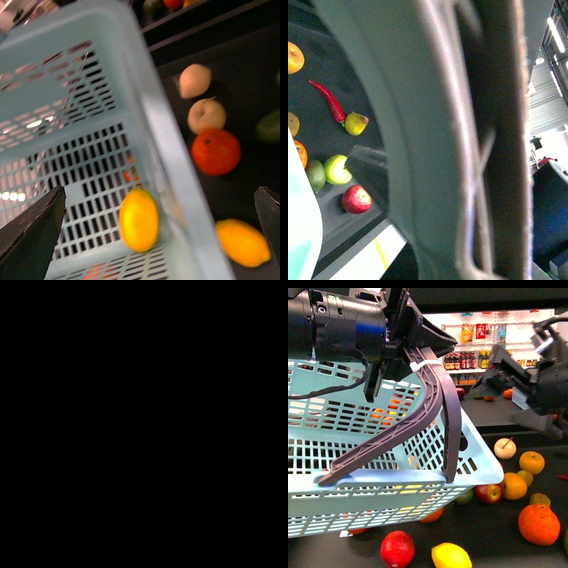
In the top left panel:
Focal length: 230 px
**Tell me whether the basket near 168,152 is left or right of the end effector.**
Right.

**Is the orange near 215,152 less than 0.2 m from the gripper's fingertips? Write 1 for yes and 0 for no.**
0

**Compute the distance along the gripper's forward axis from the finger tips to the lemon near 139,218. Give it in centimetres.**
14.4 cm.

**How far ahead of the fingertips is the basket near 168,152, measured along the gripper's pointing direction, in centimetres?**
6.6 cm.

